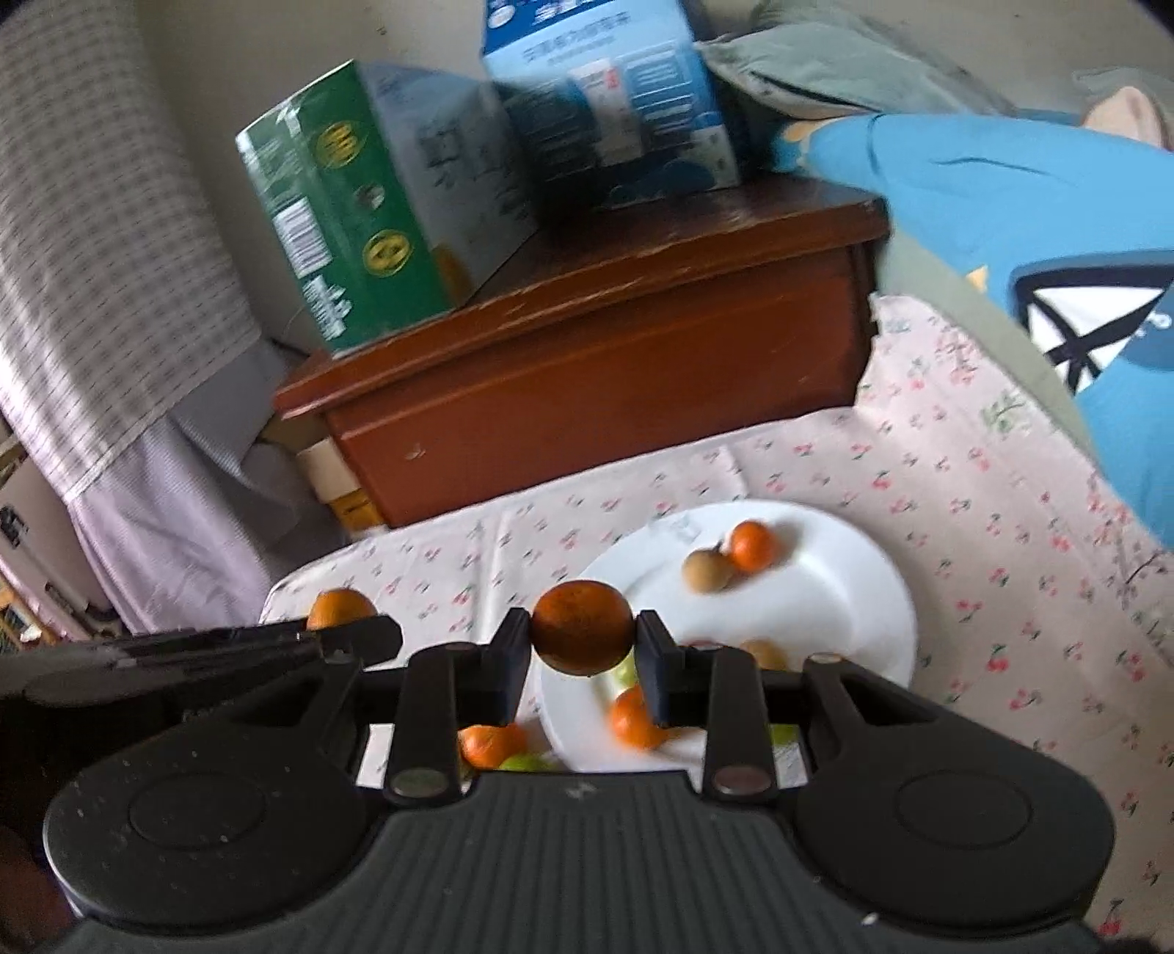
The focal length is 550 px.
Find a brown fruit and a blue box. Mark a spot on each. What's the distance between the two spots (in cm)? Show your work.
Brown fruit: at (580, 624), depth ≈ 13.4 cm
Blue box: at (605, 91), depth ≈ 44.2 cm
Offset across the image ≈ 43.8 cm
Depth offset = 44.2 - 13.4 = 30.8 cm
Distance = √(offset across the image² + depth offset²) = √(43.8² + 30.8²) = 53.5 cm
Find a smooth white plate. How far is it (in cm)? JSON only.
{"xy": [837, 594], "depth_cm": 27.4}
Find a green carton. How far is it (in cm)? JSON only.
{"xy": [385, 173], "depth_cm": 29.4}
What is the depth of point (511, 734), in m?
0.260
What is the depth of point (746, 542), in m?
0.298
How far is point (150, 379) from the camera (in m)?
0.463
